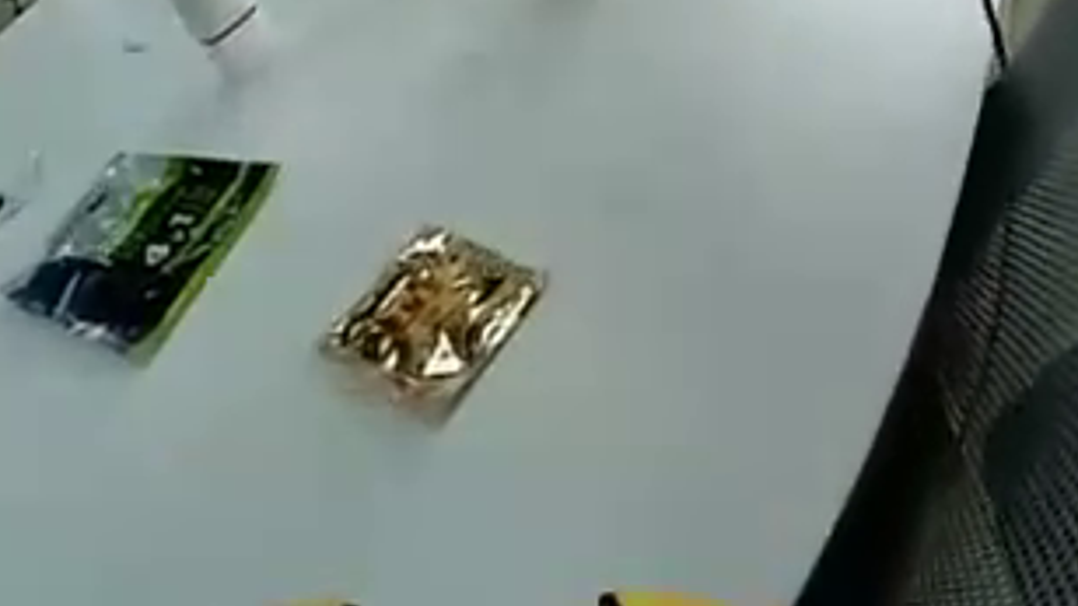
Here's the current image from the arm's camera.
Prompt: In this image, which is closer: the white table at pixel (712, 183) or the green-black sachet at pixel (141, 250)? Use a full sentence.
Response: Out of the white table at pixel (712, 183) and the green-black sachet at pixel (141, 250), closest to the camera is the white table.

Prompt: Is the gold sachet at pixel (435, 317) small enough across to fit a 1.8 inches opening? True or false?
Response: false

